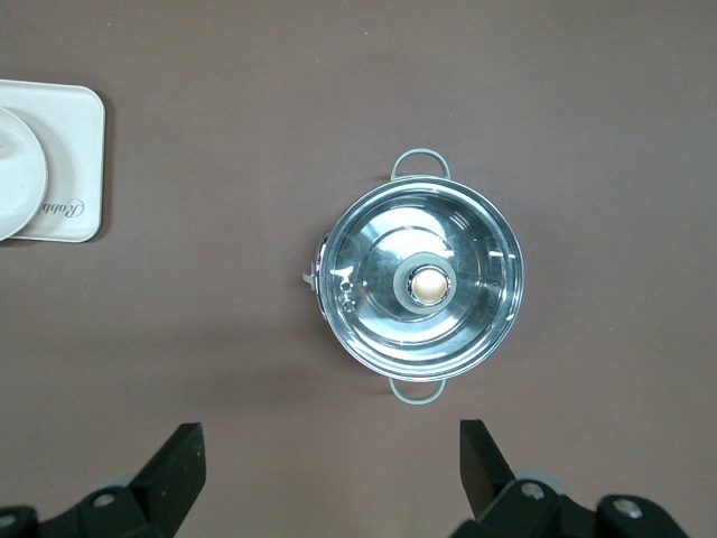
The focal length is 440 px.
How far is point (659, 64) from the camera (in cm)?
63.6
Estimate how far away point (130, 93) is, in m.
0.619
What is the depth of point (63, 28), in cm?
61.2
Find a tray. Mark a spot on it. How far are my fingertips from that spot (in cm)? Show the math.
Where the fingertips would meet: pixel (332, 428), depth ≈ 16.4 cm
Tray: pixel (63, 114), depth ≈ 61.5 cm
Forward = object depth − fingertip depth = 61.5 − 16.4 = 45.1 cm
Right of the fingertips ≈ -41.6 cm
Down from the fingertips ≈ -28.3 cm
Straight-line distance = √(forward² + right² + down²) = √(45.1² + (-41.6)² + (-28.3)²) = 67.6 cm
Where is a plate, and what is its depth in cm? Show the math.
Location: (24, 165)
Edge pixels: (24, 122), (24, 226)
Size in pixels = 226 − 122 = 104 px
Physical size ≈ 14.8 cm
Distance from the camera = focal length × physical size ÷ size in pixels = 440 × 14.8 ÷ 104 = 62.6 cm
